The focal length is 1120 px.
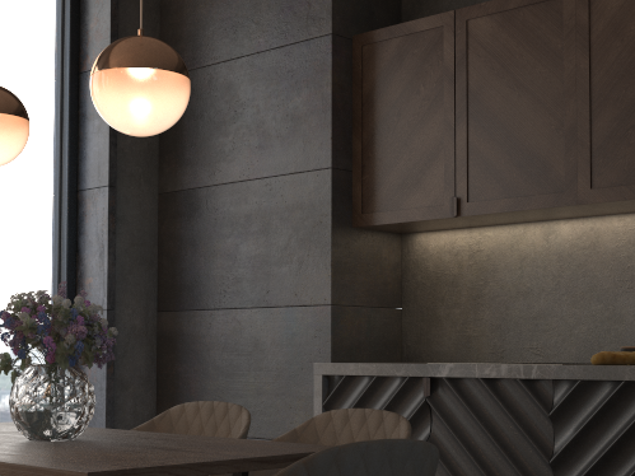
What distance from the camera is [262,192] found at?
5.22 m

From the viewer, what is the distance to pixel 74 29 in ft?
18.8

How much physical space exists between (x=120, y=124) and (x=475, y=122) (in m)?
2.24

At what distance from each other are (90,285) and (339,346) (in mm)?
1387

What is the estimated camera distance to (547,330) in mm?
4687

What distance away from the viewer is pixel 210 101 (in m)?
5.53

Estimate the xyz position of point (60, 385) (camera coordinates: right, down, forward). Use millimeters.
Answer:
(-641, 367, 2789)

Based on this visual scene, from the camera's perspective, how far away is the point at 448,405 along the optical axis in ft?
14.2

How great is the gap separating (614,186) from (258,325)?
71.1 inches

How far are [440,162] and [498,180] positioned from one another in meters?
0.30

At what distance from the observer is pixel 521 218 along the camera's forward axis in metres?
4.65

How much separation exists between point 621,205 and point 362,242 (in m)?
1.25

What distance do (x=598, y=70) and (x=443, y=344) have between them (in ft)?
4.77

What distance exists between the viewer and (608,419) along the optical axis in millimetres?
3845

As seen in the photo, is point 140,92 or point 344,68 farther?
point 344,68

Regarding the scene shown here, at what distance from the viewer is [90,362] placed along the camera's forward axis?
283 cm

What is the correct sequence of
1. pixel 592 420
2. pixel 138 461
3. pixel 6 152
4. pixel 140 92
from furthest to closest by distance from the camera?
pixel 592 420
pixel 6 152
pixel 140 92
pixel 138 461

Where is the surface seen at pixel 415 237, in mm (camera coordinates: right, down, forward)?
(454, -1, 5207)

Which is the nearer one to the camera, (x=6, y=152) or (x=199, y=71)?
(x=6, y=152)

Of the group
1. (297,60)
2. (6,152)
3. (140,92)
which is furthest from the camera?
(297,60)

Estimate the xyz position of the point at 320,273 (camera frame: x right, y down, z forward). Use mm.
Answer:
(12, 155, 4936)

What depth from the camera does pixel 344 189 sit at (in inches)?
196
